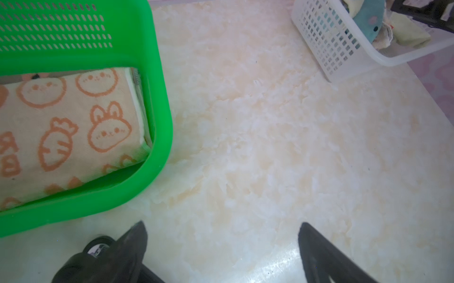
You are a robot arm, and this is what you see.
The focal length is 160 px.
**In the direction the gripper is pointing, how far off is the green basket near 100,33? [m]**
0.220 m

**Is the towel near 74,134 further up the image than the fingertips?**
yes

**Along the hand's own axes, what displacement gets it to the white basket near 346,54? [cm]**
right by 23.1 cm, up by 9.1 cm, forward by 25.9 cm

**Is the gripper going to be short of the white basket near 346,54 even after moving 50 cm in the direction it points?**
no

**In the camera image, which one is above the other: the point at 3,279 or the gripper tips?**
the gripper tips

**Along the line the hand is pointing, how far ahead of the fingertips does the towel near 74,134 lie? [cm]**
11.8 cm

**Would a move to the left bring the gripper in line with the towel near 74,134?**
yes

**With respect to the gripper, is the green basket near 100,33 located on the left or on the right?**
left

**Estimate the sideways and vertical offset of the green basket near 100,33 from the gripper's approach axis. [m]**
left by 0.177 m, up by 0.116 m

